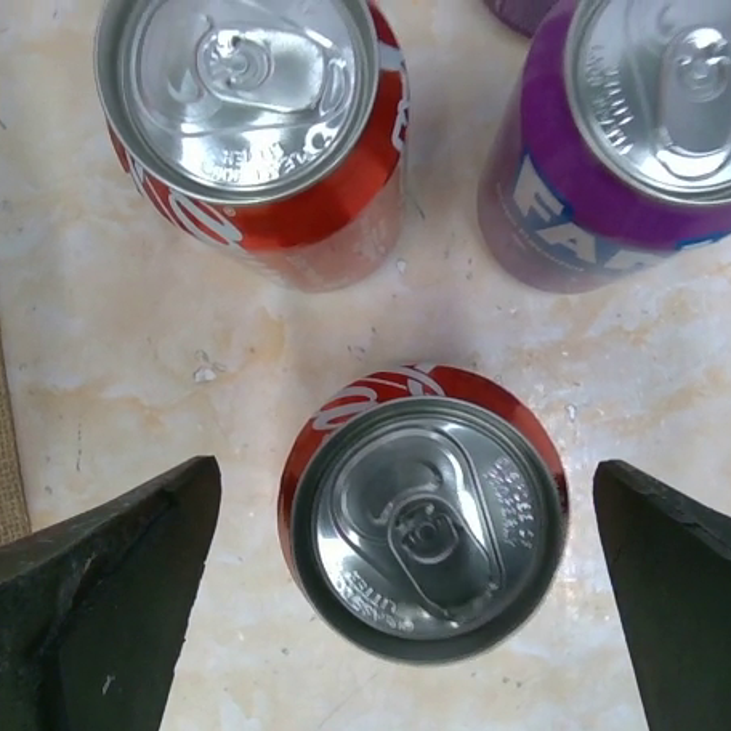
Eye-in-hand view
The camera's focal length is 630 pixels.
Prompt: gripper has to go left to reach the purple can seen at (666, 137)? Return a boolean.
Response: False

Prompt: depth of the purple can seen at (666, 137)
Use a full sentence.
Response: Relative to the camera, the purple can seen at (666, 137) sits at a depth of 12.2 cm.

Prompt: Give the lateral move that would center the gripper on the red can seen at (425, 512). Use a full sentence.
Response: To line the gripper up with the red can seen at (425, 512), it needs to move 0.4 cm right.

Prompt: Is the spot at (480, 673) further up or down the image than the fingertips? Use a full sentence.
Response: The spot at (480, 673) is further down in the image.

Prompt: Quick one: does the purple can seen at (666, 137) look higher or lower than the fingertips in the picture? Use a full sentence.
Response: The purple can seen at (666, 137) is higher in the picture.

